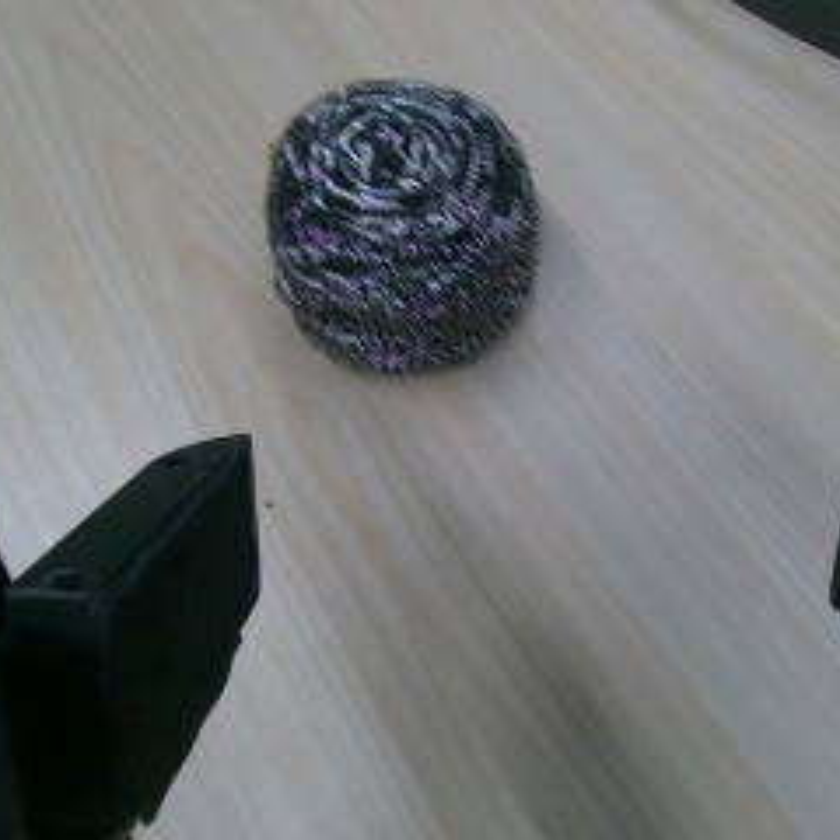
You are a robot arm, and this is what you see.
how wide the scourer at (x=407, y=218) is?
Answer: 5.5 centimetres
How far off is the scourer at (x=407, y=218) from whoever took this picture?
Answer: 14.9 centimetres
